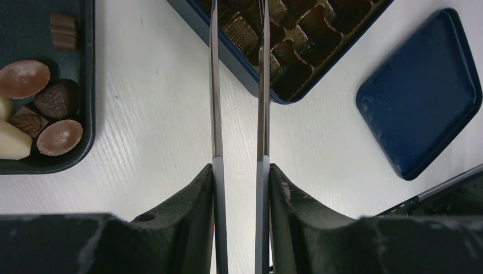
**Would a 6 cm advance of the TCP along its approach vector fall short of the black tray at [25, 38]? Answer yes or no.**
Yes

**How far ahead of the fingertips, along the approach axis, is the chocolate at [25, 74] in centimetres? Number only.**
7.5

**Tell me which way, left or right, the TCP should go for the black tray at [25, 38].**
left

**Sideways move to line up with the chocolate at [25, 74], please. Use centimetres. Number only. Count right as positive.**
-16.3

